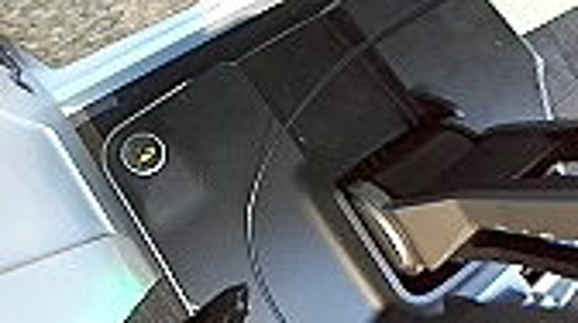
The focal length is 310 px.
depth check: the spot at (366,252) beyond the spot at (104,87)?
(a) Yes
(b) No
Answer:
(b) No
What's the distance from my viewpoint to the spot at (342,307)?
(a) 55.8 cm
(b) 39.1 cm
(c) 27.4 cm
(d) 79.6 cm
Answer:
(b) 39.1 cm
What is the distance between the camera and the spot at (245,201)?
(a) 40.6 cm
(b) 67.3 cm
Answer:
(a) 40.6 cm
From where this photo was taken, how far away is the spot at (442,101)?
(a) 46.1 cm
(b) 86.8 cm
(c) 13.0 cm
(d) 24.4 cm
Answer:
(a) 46.1 cm
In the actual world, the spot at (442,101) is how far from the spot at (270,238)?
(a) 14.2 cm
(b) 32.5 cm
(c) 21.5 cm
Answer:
(b) 32.5 cm
